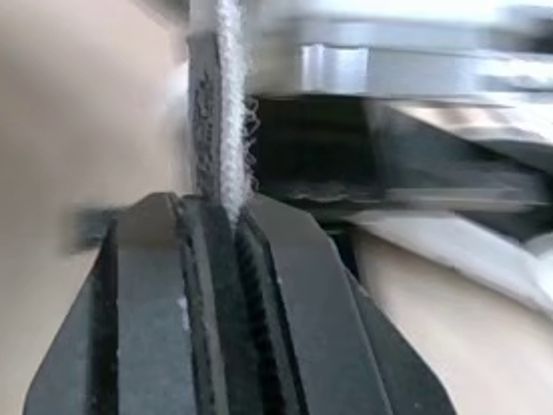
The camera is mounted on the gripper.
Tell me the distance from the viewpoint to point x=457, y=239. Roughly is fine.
0.33 m
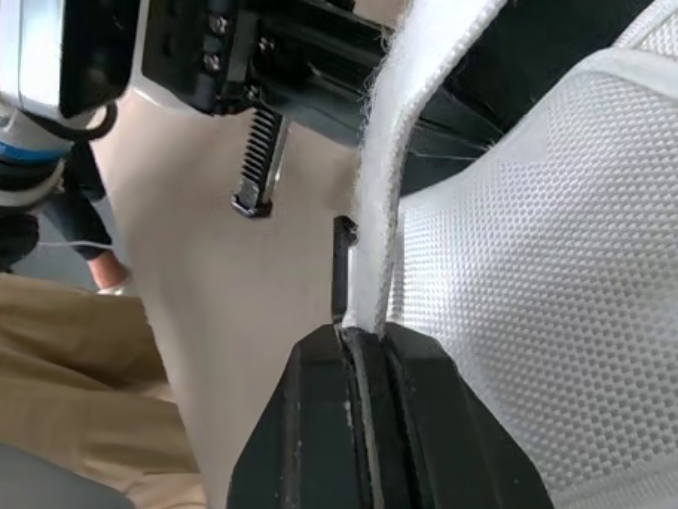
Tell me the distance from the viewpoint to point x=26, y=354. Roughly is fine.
0.76 m
